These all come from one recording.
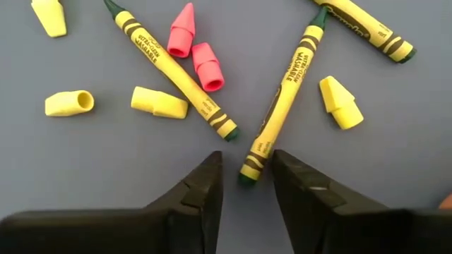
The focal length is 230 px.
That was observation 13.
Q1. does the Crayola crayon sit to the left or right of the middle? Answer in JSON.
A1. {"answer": "right"}

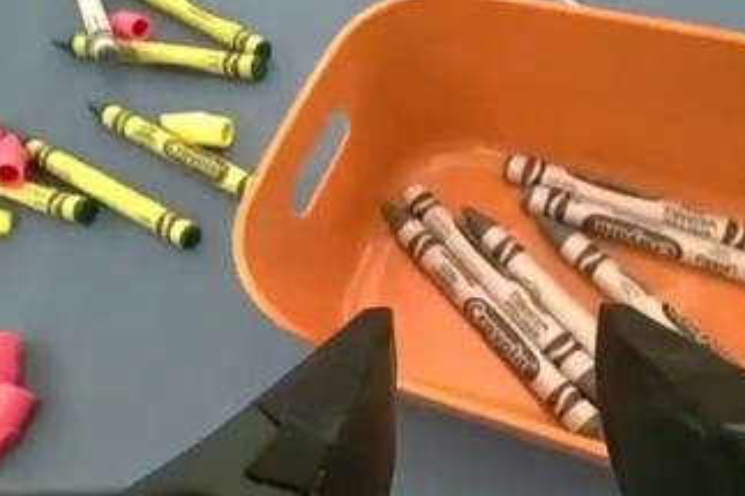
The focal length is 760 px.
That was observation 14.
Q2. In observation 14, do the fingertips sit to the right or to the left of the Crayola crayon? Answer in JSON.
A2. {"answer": "right"}

